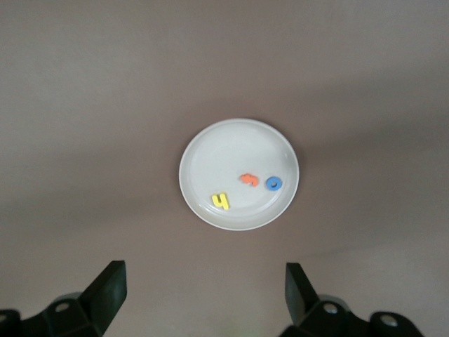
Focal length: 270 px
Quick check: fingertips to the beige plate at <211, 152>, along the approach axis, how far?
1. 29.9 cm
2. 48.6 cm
1
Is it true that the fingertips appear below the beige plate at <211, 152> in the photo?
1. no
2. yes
2
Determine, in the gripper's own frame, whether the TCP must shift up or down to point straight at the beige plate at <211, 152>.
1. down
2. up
2
